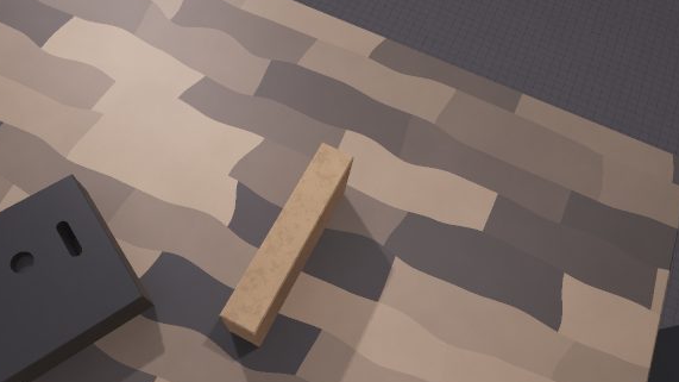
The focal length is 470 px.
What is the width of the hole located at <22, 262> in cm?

About 1.2 centimeters.

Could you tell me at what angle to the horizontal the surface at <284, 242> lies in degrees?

About 0°.

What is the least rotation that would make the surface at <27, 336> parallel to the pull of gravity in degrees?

About 90°.

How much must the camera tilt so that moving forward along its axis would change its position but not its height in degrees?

About 64°.

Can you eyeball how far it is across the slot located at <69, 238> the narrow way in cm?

About 0.7 centimeters.

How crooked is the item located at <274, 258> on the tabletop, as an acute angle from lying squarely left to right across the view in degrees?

About 64°.

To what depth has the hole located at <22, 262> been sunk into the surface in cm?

About 0.6 centimeters.

